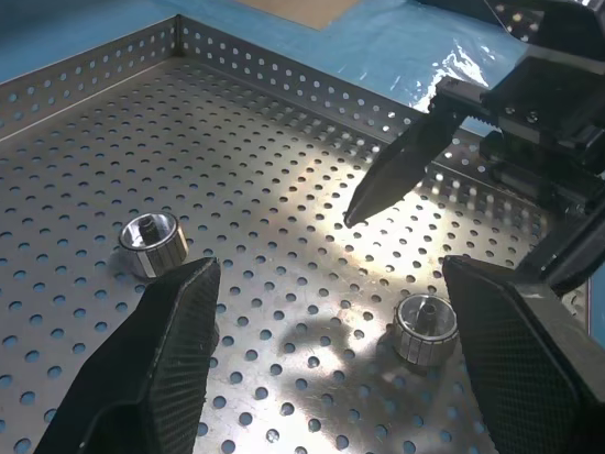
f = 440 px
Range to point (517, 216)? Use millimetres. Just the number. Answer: 333
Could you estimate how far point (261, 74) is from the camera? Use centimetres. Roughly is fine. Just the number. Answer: 41
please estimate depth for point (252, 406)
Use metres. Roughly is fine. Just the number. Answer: 0.20
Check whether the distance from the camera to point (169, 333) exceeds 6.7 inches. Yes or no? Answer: no
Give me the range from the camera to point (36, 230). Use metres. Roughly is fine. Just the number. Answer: 0.26
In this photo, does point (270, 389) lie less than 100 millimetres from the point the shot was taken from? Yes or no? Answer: no
